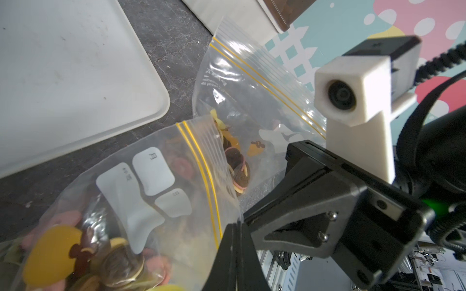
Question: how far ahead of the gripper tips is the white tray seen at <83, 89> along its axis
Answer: around 0.121 meters

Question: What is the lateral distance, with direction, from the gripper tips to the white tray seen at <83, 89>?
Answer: 0.167 meters to the left

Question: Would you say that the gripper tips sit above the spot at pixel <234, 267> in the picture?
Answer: yes

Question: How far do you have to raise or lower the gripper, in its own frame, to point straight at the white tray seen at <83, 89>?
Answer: 0.055 meters up

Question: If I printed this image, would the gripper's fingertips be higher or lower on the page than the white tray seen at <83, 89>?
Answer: lower

